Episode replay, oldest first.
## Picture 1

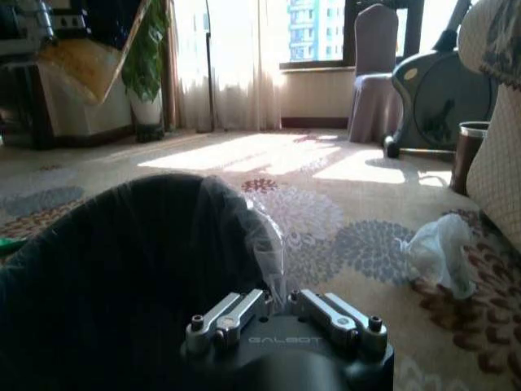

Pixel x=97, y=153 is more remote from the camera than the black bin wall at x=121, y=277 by 2.2 m.
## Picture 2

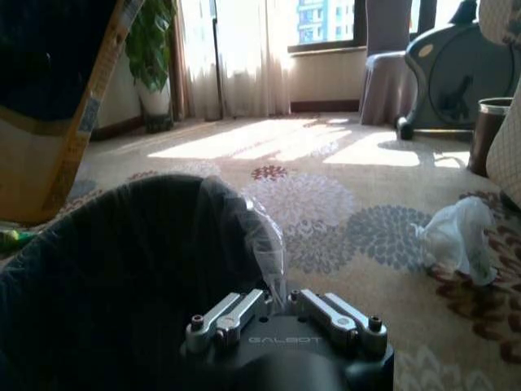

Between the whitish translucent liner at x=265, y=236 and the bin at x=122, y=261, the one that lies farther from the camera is the bin.
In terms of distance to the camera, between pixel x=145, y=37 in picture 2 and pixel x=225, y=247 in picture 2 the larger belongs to pixel x=145, y=37 in picture 2.
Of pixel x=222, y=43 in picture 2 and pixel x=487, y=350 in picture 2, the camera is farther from pixel x=222, y=43 in picture 2.
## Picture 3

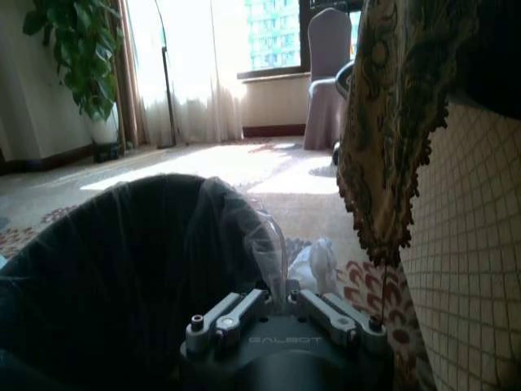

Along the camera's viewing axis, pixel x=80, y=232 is 0.2 m out.
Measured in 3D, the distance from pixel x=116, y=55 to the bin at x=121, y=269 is 3.4 m.
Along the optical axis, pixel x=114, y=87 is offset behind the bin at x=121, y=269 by 2.5 m.
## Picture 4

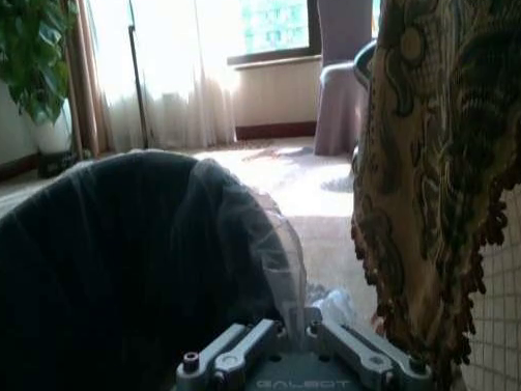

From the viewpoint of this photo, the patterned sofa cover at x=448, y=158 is 0.2 m away.
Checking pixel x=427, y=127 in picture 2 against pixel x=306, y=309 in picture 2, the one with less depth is pixel x=306, y=309 in picture 2.
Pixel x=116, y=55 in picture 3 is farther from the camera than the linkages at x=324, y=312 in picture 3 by 2.8 m.
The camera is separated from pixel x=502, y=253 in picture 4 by 0.5 m.
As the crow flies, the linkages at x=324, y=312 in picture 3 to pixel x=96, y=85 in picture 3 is 3.0 m.
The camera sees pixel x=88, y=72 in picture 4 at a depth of 3.1 m.
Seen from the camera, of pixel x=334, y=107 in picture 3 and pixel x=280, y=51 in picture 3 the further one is pixel x=280, y=51 in picture 3.
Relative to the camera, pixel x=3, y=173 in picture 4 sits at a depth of 2.8 m.
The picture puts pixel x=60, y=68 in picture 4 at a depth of 2.6 m.
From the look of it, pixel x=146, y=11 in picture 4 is 3.0 m from the camera.
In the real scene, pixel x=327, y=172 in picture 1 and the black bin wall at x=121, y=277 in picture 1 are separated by 1.6 m, point to point.
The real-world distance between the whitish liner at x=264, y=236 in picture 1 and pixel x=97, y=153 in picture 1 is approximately 2.7 m.
